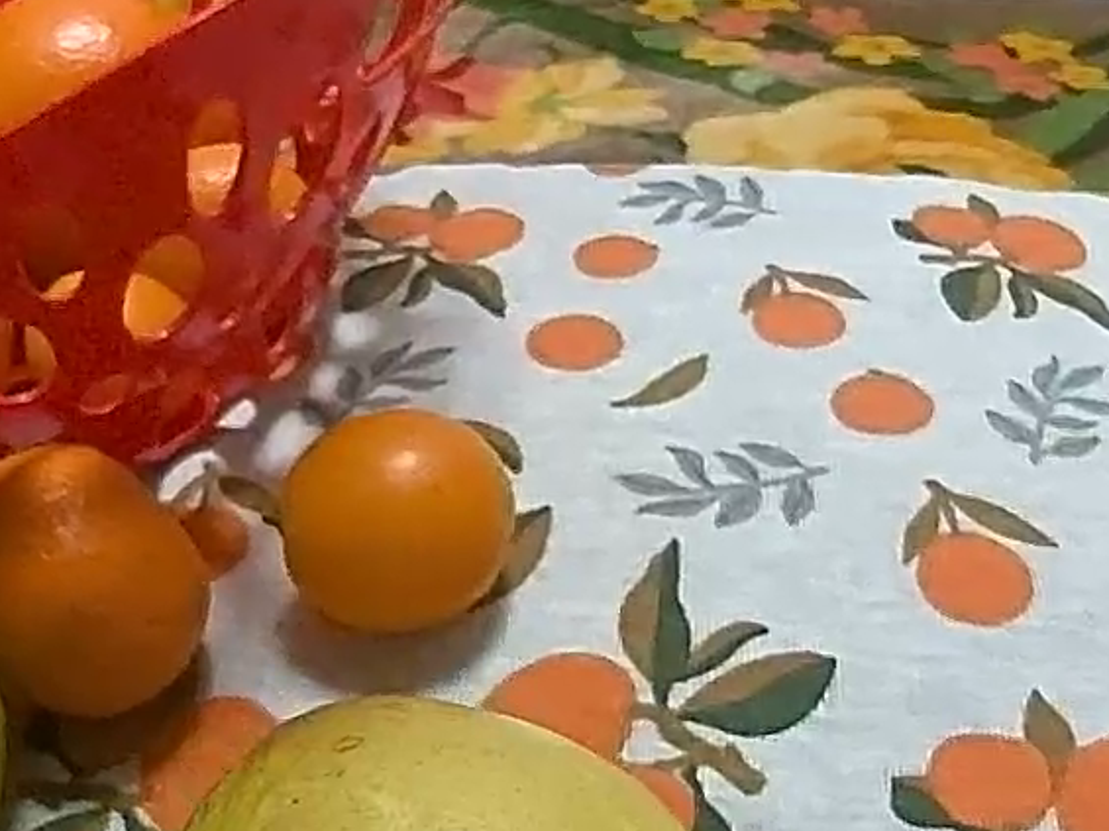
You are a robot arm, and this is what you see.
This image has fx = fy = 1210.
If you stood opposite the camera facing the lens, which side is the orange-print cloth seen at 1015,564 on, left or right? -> Left
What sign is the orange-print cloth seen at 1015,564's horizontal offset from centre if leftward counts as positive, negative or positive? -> Negative
